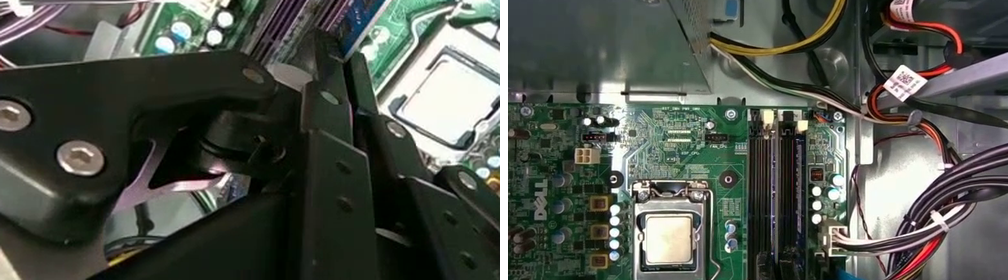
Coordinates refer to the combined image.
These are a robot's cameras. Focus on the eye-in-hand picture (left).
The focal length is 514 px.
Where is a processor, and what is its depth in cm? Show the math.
Location: (454, 91)
Edges: (425, 134), (480, 67)
Span in the image = sqrt((480 - 425)**2 + (134 - 67)**2) = 87 px
Real span ~ 3.6 cm
Distance = focal length * real span / span in the image = 514 * 3.6 / 87 = 21.3 cm
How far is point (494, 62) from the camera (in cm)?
19.8
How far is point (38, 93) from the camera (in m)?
0.08
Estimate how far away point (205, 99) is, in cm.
10.4
